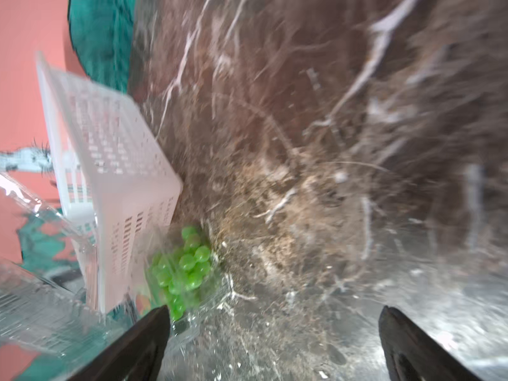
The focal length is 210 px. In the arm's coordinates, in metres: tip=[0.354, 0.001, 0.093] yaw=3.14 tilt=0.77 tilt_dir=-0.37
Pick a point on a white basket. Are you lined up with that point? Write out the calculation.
White basket: pixel (119, 184)
Going straight down, the gripper lands at: (349, 253)
Offset right in the image ≈ -0.211 m
Offset up in the image ≈ 0.033 m
Image right, in the arm's axes = (cos(yaw), sin(yaw)) = (cos(3.14), sin(3.14)) = (-1.000, 0.002)
Image up, in the arm's axes = (-sin(yaw), cos(yaw)) = (-0.002, -1.000)
Move = offset right · image right + offset up · image up = -0.211 · (-1.000, 0.002) + 0.033 · (-0.002, -1.000) = (0.211, -0.033) m
Target = tip + move = (0.354, 0.001) + (0.211, -0.033) = (0.565, -0.032) m
Distance to move = √(0.211² + (-0.033)²) = 0.214 m
Lined up (within 0.02 m)? 0.214 ≥ 0.02, so no
